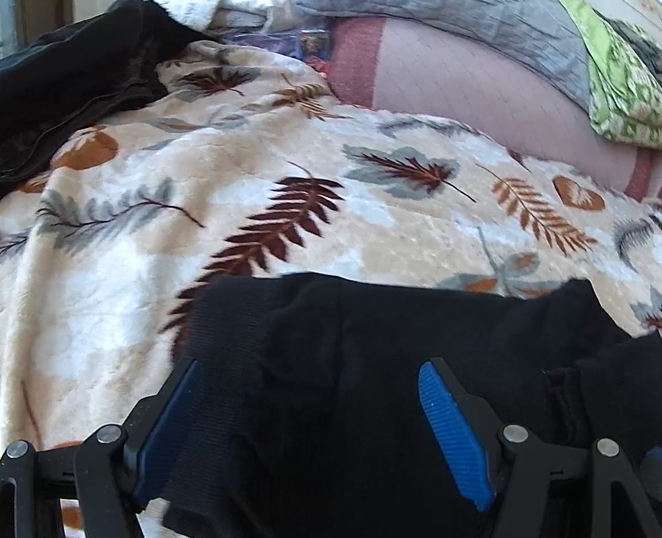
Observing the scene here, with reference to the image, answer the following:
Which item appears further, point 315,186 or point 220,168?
point 315,186

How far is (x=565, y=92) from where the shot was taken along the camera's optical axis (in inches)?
20.05

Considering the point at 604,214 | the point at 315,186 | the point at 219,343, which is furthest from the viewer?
the point at 604,214

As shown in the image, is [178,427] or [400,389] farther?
[400,389]

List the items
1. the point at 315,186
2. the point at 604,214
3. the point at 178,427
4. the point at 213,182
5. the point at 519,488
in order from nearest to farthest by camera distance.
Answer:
the point at 519,488, the point at 178,427, the point at 213,182, the point at 315,186, the point at 604,214

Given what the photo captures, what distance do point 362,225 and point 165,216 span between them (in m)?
0.16

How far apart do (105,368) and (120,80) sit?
1.426 ft

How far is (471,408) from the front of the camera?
9.1 cm

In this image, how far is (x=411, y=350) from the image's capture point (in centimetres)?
17.2

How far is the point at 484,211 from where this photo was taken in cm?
35.3

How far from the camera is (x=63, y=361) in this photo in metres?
0.14

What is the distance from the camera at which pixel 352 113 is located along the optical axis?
518mm

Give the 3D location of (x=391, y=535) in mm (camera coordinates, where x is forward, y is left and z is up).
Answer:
(108, -26, -106)

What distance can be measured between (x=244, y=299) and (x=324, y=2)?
60.6 centimetres

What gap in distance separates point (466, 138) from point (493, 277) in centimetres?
33.9

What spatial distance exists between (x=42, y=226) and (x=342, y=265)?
0.23 meters

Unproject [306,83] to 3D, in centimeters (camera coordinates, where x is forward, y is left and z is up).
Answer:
(55.1, 4.1, 32.7)

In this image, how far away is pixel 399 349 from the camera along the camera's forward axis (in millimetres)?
170

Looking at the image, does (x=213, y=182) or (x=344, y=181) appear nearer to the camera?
(x=213, y=182)

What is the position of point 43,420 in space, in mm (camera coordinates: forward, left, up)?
(121, 146, -79)

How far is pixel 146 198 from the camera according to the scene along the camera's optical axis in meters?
0.24

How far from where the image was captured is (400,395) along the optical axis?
0.15 m

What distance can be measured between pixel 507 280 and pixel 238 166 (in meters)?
0.26
